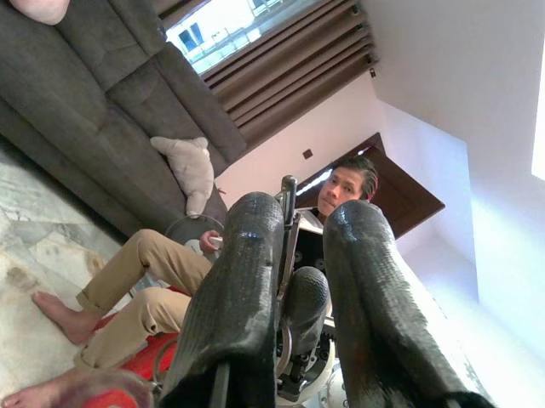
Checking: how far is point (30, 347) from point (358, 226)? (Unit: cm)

124.2 cm

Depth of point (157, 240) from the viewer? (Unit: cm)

115.2 cm

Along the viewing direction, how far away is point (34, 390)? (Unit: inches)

35.8 in

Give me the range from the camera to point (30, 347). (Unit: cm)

100.0 cm

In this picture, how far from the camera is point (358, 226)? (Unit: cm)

8.2 cm

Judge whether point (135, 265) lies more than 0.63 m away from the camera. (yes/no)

yes

